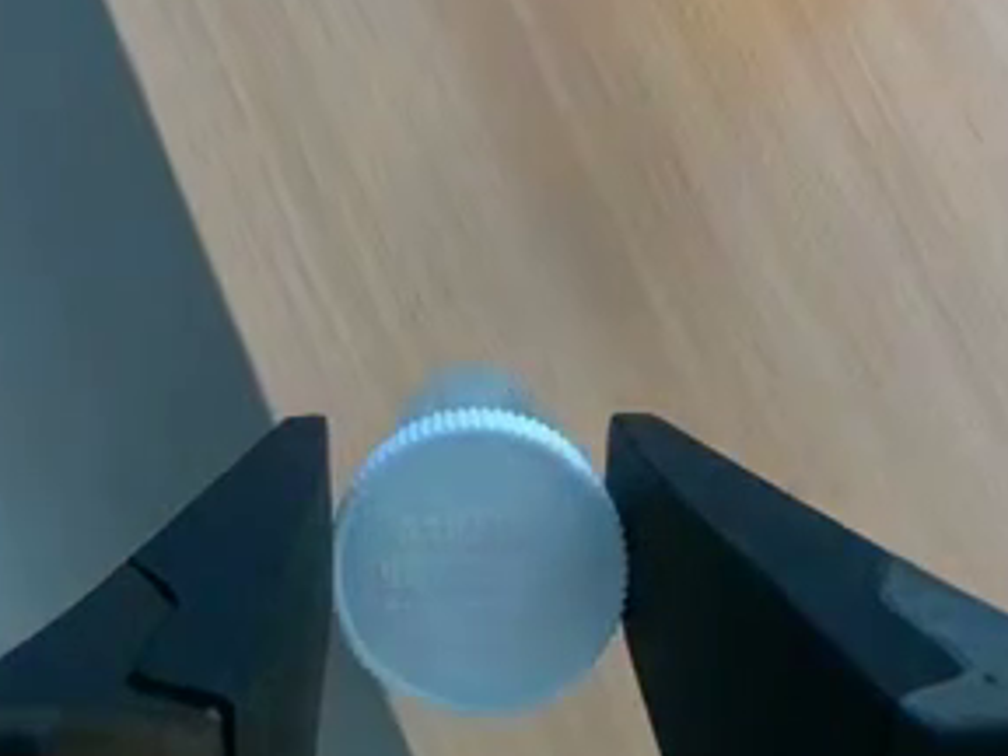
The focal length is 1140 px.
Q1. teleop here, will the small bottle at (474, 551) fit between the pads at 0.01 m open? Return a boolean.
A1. false

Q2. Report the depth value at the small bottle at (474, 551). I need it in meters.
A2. About 0.098 m.

